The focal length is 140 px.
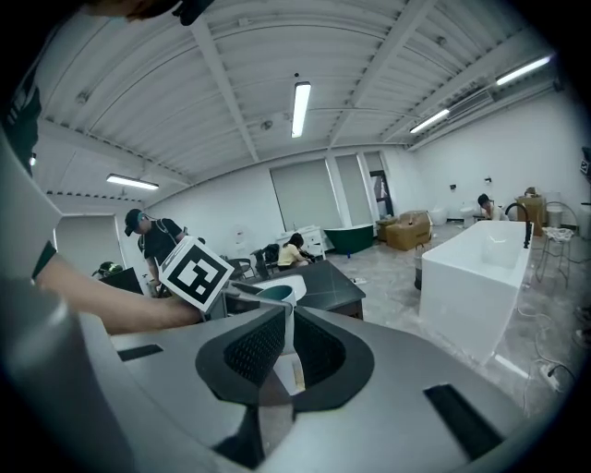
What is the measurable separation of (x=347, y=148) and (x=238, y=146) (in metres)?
2.954

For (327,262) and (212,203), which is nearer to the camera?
(327,262)

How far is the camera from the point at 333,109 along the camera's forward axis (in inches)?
70.68

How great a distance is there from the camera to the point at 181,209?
3.254m

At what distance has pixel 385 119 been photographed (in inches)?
94.65

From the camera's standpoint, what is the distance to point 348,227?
3579mm

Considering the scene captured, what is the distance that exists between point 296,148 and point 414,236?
3338 mm

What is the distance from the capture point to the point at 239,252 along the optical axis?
125.96 inches

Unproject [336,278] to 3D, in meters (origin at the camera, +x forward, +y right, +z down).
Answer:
(0.632, 0.208, 0.199)

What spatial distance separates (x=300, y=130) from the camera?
212.8cm

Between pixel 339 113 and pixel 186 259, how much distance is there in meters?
3.404

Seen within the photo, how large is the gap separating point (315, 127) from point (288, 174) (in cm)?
133.9

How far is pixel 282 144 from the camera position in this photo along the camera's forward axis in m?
2.998

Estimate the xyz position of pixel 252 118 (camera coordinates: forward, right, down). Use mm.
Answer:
(1903, -675, -1992)

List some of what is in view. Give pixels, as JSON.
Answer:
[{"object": "cup", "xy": [274, 292]}]

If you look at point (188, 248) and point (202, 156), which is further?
point (202, 156)

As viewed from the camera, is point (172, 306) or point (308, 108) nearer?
point (172, 306)

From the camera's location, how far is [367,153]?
3709 millimetres
